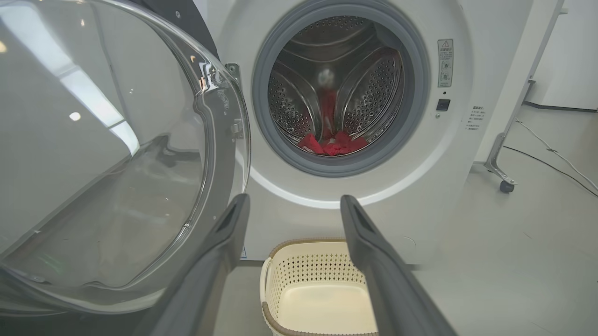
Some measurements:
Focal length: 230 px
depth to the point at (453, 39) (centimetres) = 36
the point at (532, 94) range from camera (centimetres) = 223
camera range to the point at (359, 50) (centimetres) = 62
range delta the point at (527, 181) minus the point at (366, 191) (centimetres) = 55
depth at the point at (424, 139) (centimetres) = 44
